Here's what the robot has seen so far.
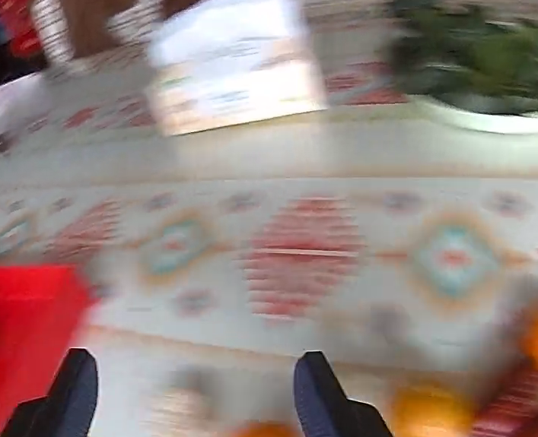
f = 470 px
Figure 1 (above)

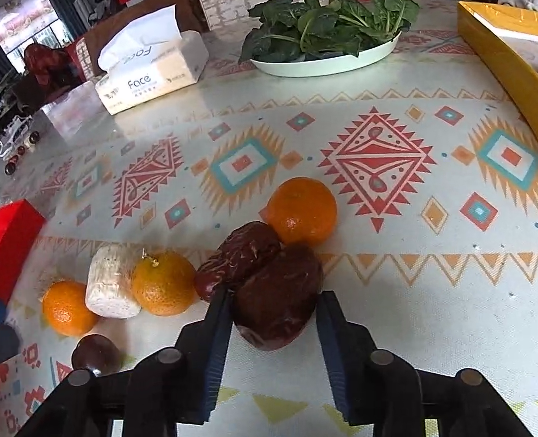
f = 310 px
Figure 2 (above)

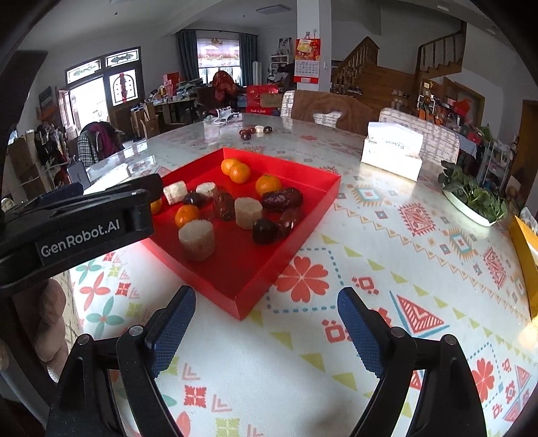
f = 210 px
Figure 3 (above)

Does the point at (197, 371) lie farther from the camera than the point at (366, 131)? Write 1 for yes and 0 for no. 0
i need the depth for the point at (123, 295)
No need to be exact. 168 mm, roughly.
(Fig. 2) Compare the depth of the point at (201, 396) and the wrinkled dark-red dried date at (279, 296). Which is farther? Looks like the wrinkled dark-red dried date at (279, 296).
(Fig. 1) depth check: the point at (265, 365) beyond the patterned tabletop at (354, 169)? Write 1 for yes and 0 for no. 0
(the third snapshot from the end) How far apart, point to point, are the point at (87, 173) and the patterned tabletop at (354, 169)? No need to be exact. Estimated: 259 mm.
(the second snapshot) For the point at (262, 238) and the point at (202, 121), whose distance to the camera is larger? The point at (202, 121).
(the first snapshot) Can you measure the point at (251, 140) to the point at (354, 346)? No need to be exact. My estimate is 217 mm.
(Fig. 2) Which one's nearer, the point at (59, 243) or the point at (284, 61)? The point at (59, 243), by the look of it.
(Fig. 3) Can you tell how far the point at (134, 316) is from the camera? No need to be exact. 153 mm or so.
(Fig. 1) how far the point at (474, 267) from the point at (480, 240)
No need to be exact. It's about 21 mm.
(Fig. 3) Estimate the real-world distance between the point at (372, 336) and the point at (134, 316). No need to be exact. 191 mm
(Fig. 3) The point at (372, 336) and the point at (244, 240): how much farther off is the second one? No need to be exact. Looks like 160 mm.
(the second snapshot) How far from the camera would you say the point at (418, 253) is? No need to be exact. 132 mm, roughly.
